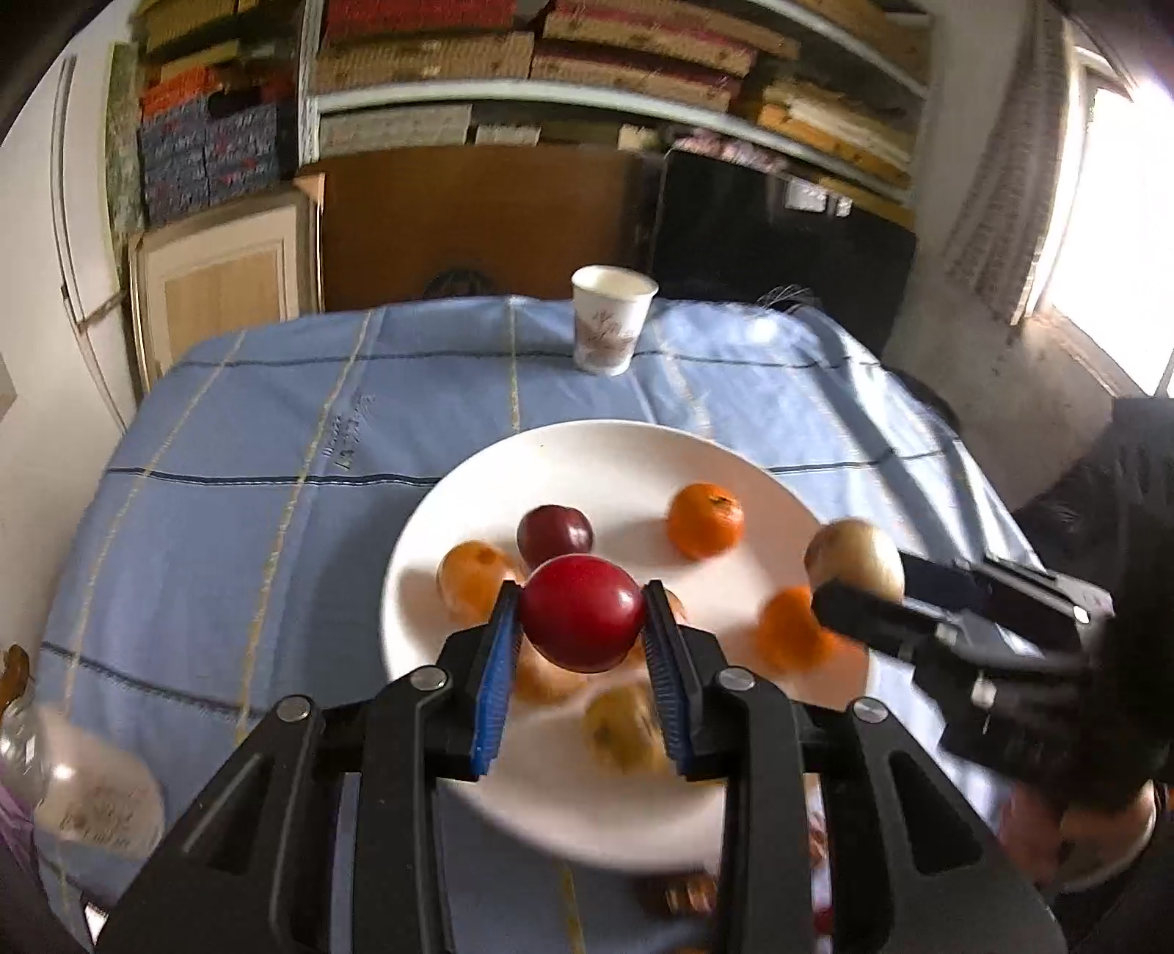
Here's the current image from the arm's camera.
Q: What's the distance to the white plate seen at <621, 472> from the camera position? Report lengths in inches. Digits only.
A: 11.6
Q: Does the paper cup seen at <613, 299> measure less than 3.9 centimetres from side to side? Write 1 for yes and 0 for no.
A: 0
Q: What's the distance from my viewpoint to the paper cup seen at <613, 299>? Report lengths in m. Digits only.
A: 0.345
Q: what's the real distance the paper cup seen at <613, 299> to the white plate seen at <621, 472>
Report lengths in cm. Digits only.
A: 15.0
